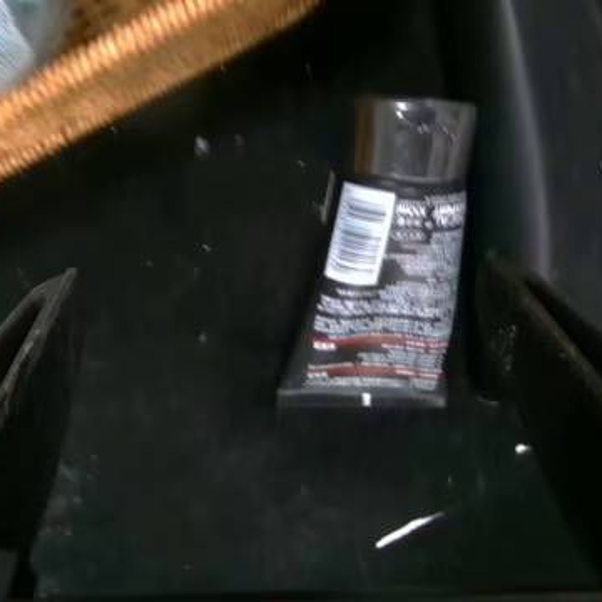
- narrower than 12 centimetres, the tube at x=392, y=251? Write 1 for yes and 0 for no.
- 1
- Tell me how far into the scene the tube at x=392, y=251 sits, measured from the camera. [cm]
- 19.6 centimetres
